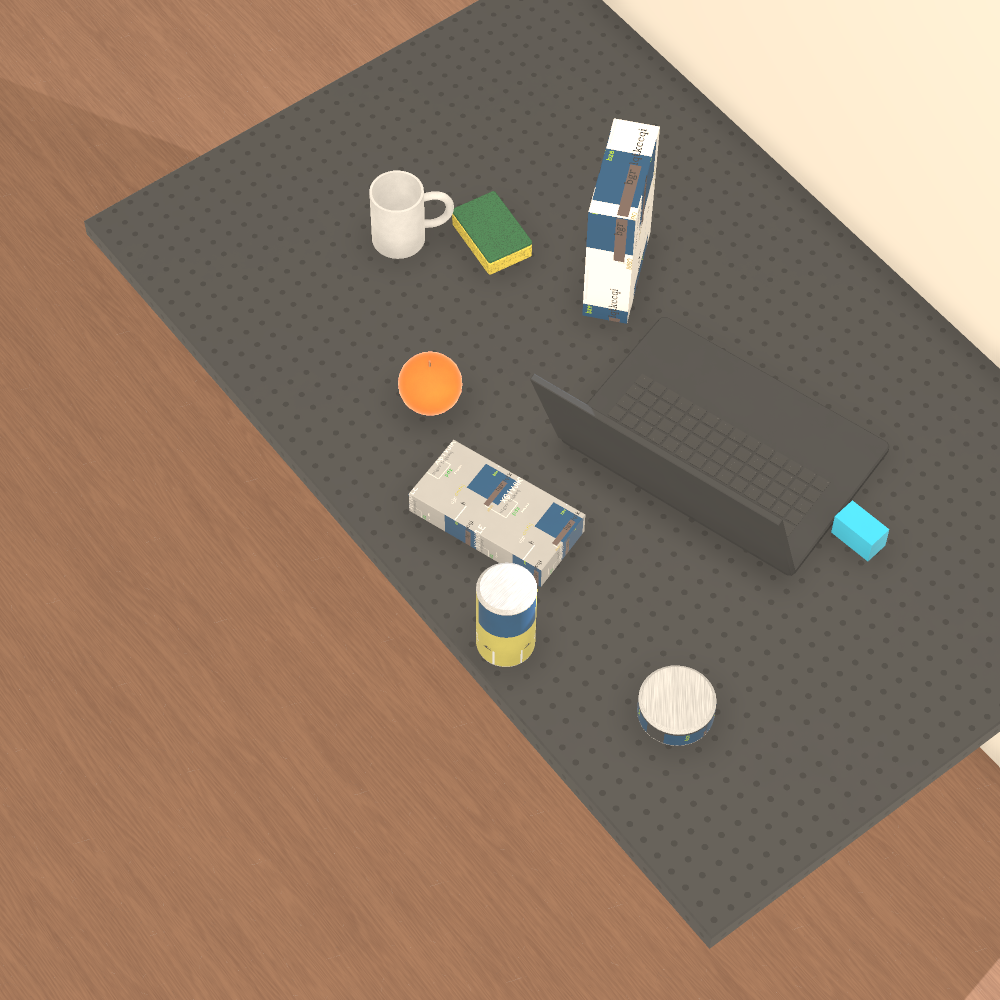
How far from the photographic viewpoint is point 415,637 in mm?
3696

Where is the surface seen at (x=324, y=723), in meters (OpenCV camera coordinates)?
(-0.251, 0.320, 3.618)

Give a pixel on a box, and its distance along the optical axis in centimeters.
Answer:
(496,511), 287.1 centimeters

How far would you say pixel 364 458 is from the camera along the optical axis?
2.96 meters

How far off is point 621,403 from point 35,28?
5.888 ft

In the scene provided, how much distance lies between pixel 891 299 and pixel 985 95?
15.11 inches

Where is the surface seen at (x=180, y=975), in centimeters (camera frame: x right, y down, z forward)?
(-43.1, 64.2, 340.9)

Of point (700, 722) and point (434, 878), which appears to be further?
point (434, 878)

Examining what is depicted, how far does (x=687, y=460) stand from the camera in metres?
2.94

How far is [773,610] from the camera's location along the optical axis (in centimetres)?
284.7

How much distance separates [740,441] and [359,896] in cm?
93.3

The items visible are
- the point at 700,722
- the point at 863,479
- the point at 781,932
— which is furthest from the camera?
the point at 781,932

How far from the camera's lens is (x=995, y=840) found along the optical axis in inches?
138.85

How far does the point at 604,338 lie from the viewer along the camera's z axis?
3052 millimetres

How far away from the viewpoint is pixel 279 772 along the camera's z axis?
140.77 inches

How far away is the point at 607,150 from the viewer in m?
2.95

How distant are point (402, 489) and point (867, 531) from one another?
536 millimetres

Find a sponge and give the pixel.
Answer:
(492, 232)

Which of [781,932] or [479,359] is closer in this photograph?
[479,359]
